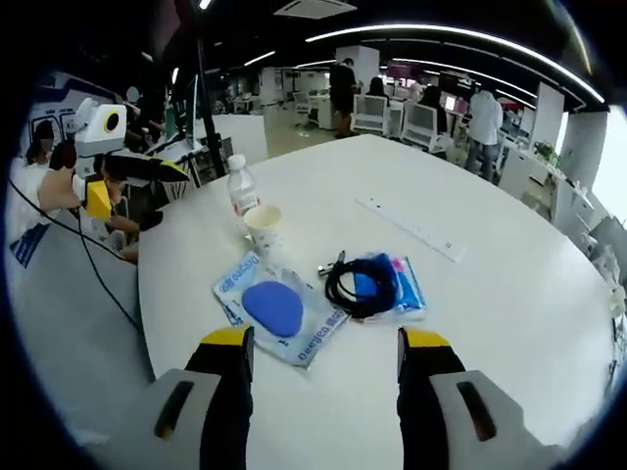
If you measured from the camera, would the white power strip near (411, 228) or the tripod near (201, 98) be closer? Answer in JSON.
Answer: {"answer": "white power strip"}
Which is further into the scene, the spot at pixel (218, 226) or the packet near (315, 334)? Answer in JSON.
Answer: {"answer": "spot at pixel (218, 226)"}
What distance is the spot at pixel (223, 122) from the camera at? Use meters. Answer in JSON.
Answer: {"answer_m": 1.923}
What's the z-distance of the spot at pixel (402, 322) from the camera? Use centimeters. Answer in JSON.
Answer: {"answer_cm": 28.1}
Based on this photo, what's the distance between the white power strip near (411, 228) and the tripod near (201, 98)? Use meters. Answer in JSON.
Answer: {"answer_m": 0.809}
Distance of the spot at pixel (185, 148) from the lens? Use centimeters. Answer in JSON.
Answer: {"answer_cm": 56.3}
